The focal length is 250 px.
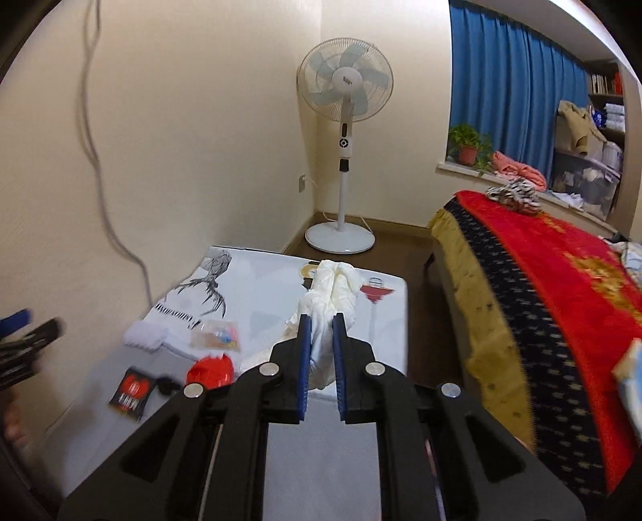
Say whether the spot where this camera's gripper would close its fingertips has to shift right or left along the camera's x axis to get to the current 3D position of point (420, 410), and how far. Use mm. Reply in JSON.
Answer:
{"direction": "right", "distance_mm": 31}

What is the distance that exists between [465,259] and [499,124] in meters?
1.737

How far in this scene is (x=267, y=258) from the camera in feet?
1.875

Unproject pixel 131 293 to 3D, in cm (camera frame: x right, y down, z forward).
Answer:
(-35.1, 5.5, 35.5)

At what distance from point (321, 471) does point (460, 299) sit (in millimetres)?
610

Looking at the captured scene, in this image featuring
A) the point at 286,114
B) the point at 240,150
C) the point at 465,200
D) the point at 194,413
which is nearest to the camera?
the point at 194,413

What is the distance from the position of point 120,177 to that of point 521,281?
75.3 cm

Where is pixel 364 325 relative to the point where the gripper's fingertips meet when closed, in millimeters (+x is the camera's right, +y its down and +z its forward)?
(73, 70, 279)

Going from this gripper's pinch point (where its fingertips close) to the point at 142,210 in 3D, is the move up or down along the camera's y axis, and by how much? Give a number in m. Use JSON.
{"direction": "up", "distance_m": 0.133}

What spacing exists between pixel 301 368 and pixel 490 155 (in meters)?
1.977

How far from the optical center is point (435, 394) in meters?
0.067

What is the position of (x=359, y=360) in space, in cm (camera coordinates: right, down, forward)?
(1.4, 3.6, 8.6)

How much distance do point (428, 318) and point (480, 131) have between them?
165.0cm

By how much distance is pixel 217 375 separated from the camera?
28.5cm

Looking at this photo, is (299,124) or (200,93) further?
(299,124)

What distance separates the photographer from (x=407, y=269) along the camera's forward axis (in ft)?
4.045

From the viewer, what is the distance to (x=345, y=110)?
1.014 metres

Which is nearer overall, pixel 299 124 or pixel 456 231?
pixel 456 231

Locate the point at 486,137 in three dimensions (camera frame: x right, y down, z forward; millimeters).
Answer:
(1193, -910, 1309)

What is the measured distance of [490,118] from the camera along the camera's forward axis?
1.435m

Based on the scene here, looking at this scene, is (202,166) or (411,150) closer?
(202,166)

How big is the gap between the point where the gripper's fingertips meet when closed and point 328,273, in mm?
38

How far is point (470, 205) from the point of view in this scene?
2.408 ft

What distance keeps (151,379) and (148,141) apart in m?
0.404

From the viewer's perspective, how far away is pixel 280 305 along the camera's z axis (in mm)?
453

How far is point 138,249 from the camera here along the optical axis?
0.363 m

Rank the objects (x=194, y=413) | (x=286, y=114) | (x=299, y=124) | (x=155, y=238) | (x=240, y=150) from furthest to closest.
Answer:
(x=299, y=124) → (x=286, y=114) → (x=240, y=150) → (x=155, y=238) → (x=194, y=413)
